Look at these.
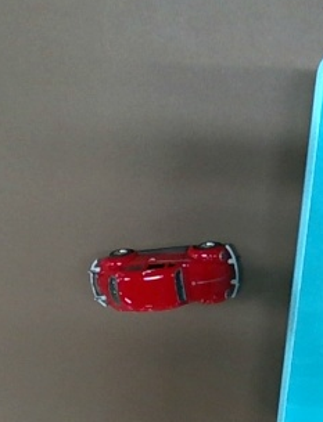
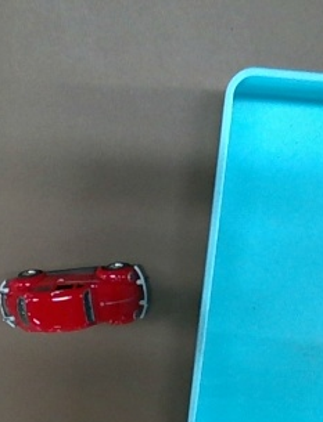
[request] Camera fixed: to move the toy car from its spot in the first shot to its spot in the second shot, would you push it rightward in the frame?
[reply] No
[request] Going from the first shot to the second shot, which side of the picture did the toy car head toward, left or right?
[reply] Left
